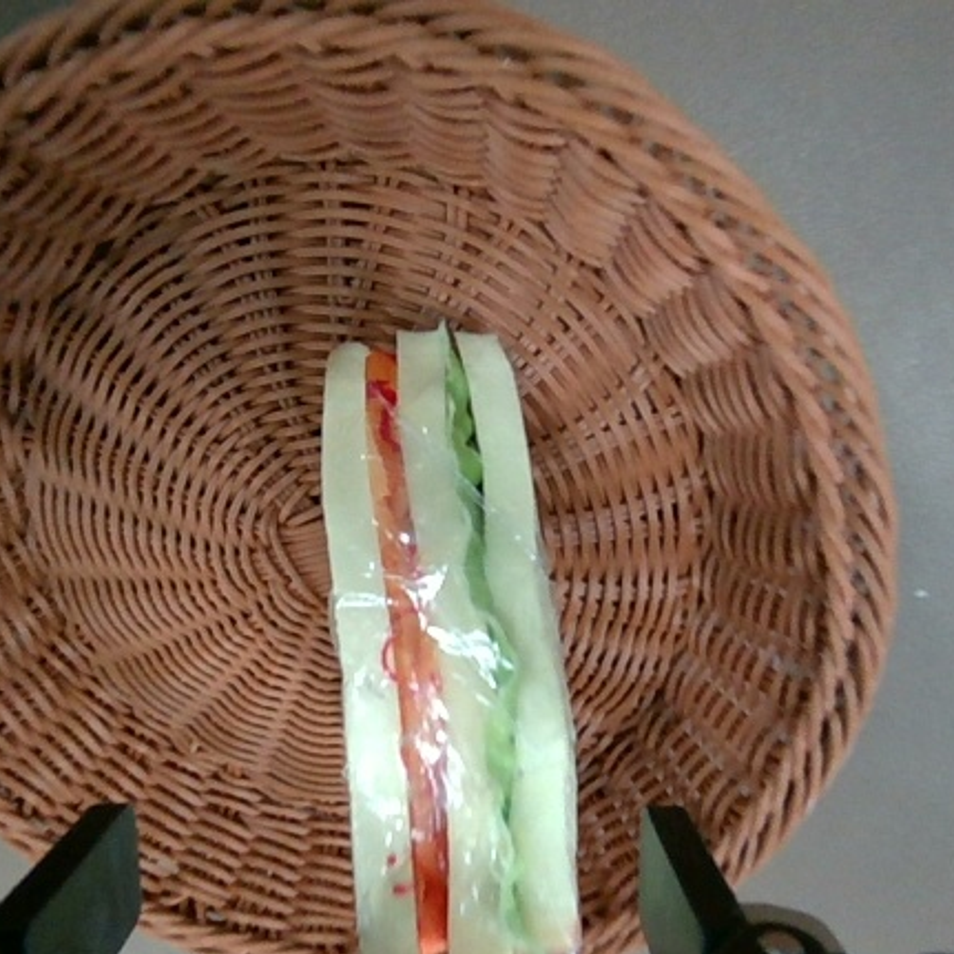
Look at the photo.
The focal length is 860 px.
Question: What's the sideways correction so the jaws line up with the sandwich at 443,689 (mm)? Reply in plain English.
Answer: The side offset from the fingertips to the sandwich at 443,689 works out to 9 millimeters right.

Question: How far up or down in the gripper frame must the TCP shift to be aligned with the sandwich at 443,689 (mm)? Reply in plain English.
Answer: Relative to where the jaws point in the wrist view, the sandwich at 443,689 is 17 millimeters up.

Question: find the forward offset of the sandwich at 443,689 from the fingertips along the gripper's pointing direction
Give it in mm. Reply in plain English.
Answer: The forward offset of the sandwich at 443,689 from the gripper's fingertips along the gripper's pointing direction is 24 millimeters.

